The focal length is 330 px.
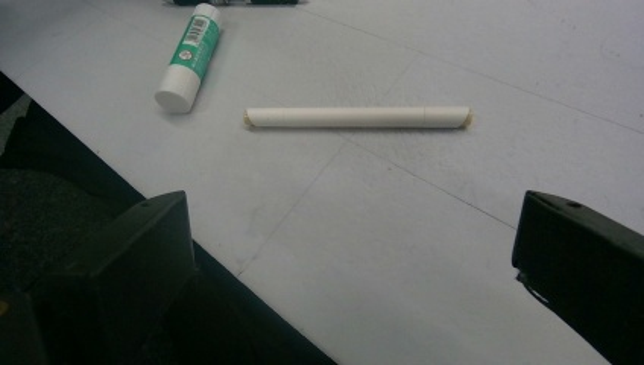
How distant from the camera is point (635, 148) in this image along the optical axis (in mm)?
185

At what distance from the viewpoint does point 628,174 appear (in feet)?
0.586

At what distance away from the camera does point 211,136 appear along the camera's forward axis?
236 mm

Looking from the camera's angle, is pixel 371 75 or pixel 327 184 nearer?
pixel 327 184

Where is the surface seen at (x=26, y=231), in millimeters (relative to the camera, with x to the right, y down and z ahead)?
(-196, 33, 219)

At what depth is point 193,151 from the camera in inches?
9.17

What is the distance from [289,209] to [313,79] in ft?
0.341

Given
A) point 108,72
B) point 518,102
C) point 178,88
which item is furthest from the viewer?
point 108,72

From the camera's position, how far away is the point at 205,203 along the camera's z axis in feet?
0.695

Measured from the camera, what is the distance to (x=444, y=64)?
23.3cm

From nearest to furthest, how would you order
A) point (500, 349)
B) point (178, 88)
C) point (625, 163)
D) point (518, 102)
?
point (500, 349), point (625, 163), point (518, 102), point (178, 88)

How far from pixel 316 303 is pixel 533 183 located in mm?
138

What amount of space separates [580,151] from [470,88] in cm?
7.4

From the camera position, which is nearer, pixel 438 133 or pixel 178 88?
pixel 438 133

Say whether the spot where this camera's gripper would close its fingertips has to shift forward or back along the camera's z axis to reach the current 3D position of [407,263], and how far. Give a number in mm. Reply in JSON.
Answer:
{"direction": "forward", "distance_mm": 63}

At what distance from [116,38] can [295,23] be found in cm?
17.5

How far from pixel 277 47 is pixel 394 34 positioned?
93 mm

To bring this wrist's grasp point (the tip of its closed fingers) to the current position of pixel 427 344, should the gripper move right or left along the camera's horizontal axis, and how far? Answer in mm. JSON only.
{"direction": "right", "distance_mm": 42}

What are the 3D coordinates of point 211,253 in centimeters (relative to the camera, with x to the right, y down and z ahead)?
(-6.5, 4.2, 19.6)

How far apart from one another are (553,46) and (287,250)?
0.227 meters

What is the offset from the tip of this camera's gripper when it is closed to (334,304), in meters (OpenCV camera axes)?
(-0.002, 0.055, 0.059)

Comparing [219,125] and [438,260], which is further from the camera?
[219,125]

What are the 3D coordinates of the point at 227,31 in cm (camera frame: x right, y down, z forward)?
(-8.2, -13.3, 28.8)

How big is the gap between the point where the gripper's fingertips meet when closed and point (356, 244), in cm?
7.7

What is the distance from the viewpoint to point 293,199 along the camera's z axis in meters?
0.203

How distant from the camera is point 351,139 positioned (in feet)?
0.708

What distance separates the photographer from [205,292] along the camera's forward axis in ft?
0.615
